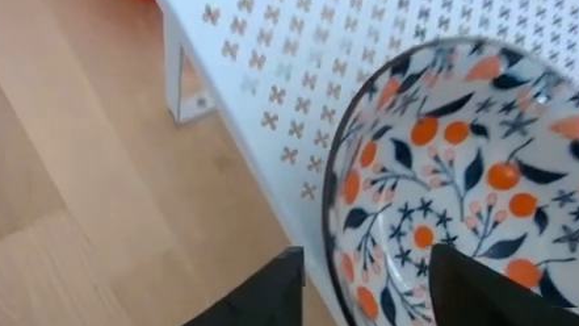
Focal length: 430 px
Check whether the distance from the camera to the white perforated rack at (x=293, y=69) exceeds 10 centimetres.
yes
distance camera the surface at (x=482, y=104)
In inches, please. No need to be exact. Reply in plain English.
The depth of the surface at (x=482, y=104) is 6 inches.
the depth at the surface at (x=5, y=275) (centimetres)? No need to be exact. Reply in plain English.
The camera sees the surface at (x=5, y=275) at a depth of 25 centimetres.
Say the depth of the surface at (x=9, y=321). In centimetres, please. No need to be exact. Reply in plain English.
The surface at (x=9, y=321) has a depth from the camera of 25 centimetres.
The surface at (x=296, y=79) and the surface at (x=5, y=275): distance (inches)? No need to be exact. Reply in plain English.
The surface at (x=5, y=275) lies at a distance from the surface at (x=296, y=79) of about 8 inches.
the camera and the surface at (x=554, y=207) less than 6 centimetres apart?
no
